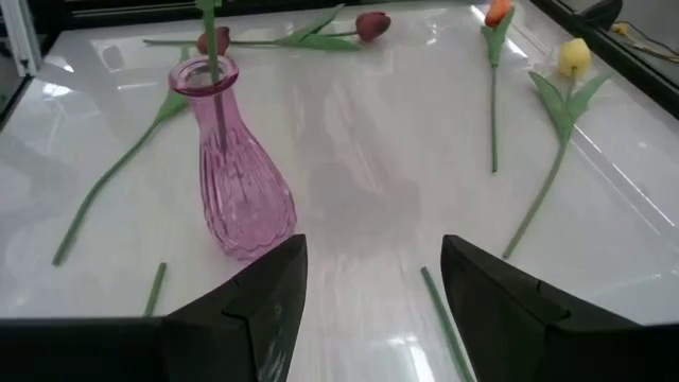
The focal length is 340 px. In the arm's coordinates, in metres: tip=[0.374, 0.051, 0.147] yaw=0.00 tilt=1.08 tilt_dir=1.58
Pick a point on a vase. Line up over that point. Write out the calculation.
Vase: at (248, 205)
Where the gripper would land: (368, 373)
Gap right in the picture ~ -0.079 m
Gap up in the picture ~ 0.090 m
Picture right, in the arm's axes = (cos(yaw), sin(yaw)) = (cos(0.00), sin(0.00)) = (1.000, 0.000)
Picture up, in the arm's axes = (-sin(yaw), cos(yaw)) = (0.000, 1.000)
Move = gap right * picture right + gap up * picture up = -0.079 * (1.000, 0.000) + 0.090 * (0.000, 1.000) = (-0.079, 0.090) m
Goal = tip + move = (0.374, 0.051) + (-0.079, 0.090) = (0.295, 0.141) m
Distance to move = sqrt((-0.079)**2 + 0.090**2) = 0.120 m
Already lined up (within 0.02 m)? 0.120 >= 0.02, so no
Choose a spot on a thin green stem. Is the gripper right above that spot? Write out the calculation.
Thin green stem: at (154, 293)
Where the gripper would land: (368, 373)
Gap right in the picture ~ -0.157 m
Gap up in the picture ~ 0.053 m
Picture right, in the arm's axes = (cos(yaw), sin(yaw)) = (cos(0.00), sin(0.00)) = (1.000, 0.000)
Picture up, in the arm's axes = (-sin(yaw), cos(yaw)) = (0.000, 1.000)
Move = gap right * picture right + gap up * picture up = -0.157 * (1.000, 0.000) + 0.053 * (0.000, 1.000) = (-0.157, 0.053) m
Goal = tip + move = (0.374, 0.051) + (-0.157, 0.053) = (0.217, 0.104) m
Distance to move = sqrt((-0.157)**2 + 0.053**2) = 0.166 m
Lined up (within 0.02 m)? 0.166 >= 0.02, so no
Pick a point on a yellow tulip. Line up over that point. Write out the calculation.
Yellow tulip: at (574, 53)
Where the gripper would land: (368, 373)
Gap right in the picture ~ 0.265 m
Gap up in the picture ~ 0.342 m
Picture right, in the arm's axes = (cos(yaw), sin(yaw)) = (cos(0.00), sin(0.00)) = (1.000, 0.000)
Picture up, in the arm's axes = (-sin(yaw), cos(yaw)) = (0.000, 1.000)
Move = gap right * picture right + gap up * picture up = 0.265 * (1.000, 0.000) + 0.342 * (0.000, 1.000) = (0.265, 0.342) m
Goal = tip + move = (0.374, 0.051) + (0.265, 0.342) = (0.639, 0.393) m
Distance to move = sqrt(0.265**2 + 0.342**2) = 0.433 m
Already lined up (within 0.02 m)? 0.433 >= 0.02, so no
